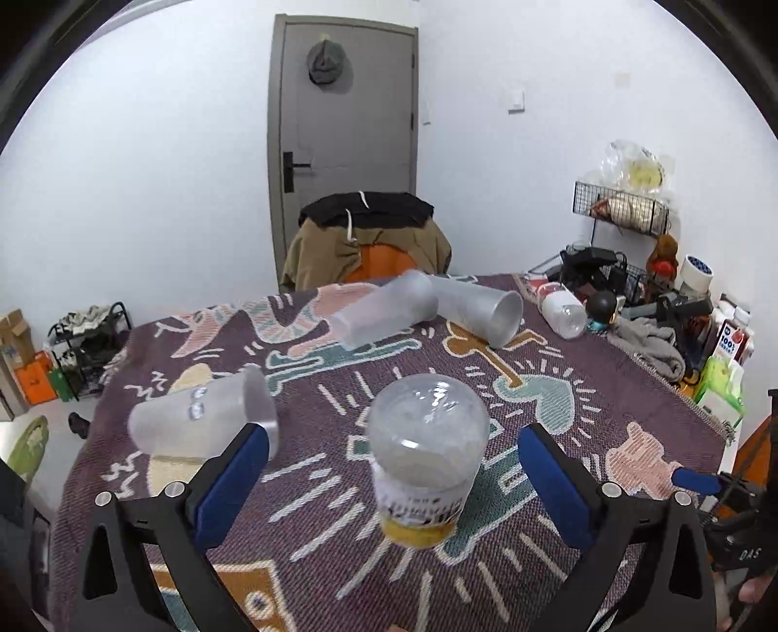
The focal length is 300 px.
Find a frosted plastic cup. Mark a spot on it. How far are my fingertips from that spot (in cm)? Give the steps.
Where the fingertips would meet: at (391, 415), depth: about 13.1 cm
Frosted plastic cup: at (406, 301), depth: about 44.0 cm
Ahead = object depth - fingertip depth = 44.0 - 13.1 = 30.9 cm
Right of the fingertips: about 2.2 cm
Down from the fingertips: about -8.8 cm
Distance = sqrt(ahead^2 + right^2 + down^2) = sqrt(30.9^2 + 2.2^2 + (-8.8)^2) = 32.2 cm
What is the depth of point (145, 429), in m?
0.207
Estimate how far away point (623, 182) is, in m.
0.532
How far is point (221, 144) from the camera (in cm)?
114.8
